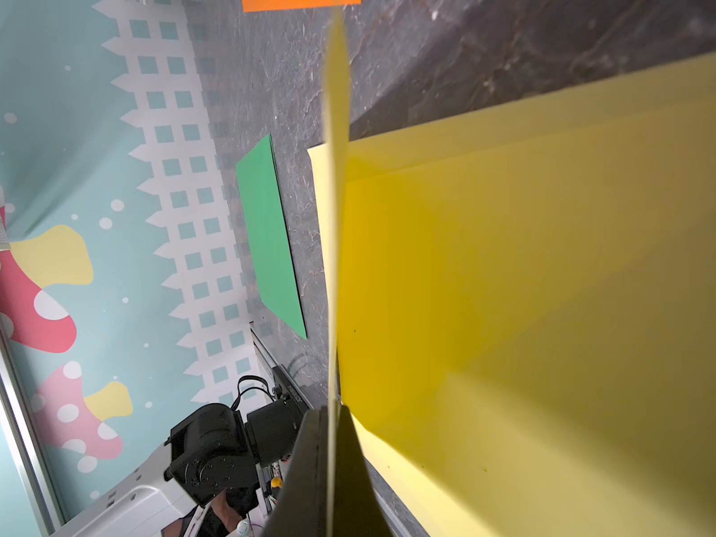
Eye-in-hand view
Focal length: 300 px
Q1. Find the distance between the point at (x=278, y=342) and the point at (x=204, y=348). Report lengths in cm. No need to be exact. Spell it out.
A1. twenty-nine centimetres

Q2. In this image, which is closer: the point at (x=109, y=275) or the point at (x=603, y=284)?
A2. the point at (x=603, y=284)

Q3. Between the point at (x=639, y=509) and the point at (x=109, y=275), how far is it (cm)? No need to be exact. Spell it out.
A3. seventy centimetres

Q4. Estimate the camera's range to the point at (x=204, y=348). Report lengths in cm. No need to be exact. Spell it out.
A4. sixty-two centimetres

Q5. 35 centimetres: is the point at (x=150, y=349) farther than that from the camera? Write 1 for yes and 0 for no.
A5. 1

Q6. From where the camera is, is the point at (x=278, y=342) the more distant one compared to the point at (x=639, y=509)? Write 1 for yes and 0 for no.
A6. 1

Q7. Distance of the point at (x=23, y=492) from camera < 28 centimetres? Write 1 for yes and 0 for no.
A7. 0

